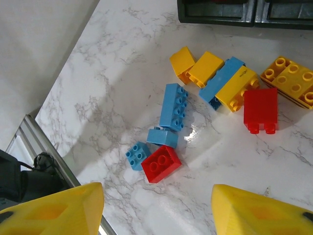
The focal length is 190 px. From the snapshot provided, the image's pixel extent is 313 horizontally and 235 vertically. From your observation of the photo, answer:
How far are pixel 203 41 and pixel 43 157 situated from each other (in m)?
0.431

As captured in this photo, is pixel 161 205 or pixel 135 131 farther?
pixel 135 131

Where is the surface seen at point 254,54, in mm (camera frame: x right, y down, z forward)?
(131, -86, 254)

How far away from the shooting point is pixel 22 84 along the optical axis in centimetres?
56.8

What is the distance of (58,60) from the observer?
0.609 metres

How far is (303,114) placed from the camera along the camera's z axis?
8.07 inches

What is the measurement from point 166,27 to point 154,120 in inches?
7.20

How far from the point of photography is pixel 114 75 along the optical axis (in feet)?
1.353

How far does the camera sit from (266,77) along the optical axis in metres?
0.221

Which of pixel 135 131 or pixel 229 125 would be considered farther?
pixel 135 131

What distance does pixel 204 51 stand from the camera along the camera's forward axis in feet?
0.988

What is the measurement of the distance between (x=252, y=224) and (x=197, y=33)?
1.044 feet

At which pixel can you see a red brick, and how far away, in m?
[161, 164], 0.261 m

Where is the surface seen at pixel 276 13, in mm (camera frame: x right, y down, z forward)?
(135, -119, 215)

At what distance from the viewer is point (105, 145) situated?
1.190 ft

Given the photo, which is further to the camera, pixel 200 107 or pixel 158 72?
pixel 158 72

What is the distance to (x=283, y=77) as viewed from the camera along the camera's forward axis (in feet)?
0.678

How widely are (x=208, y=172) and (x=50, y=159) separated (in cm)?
37.3
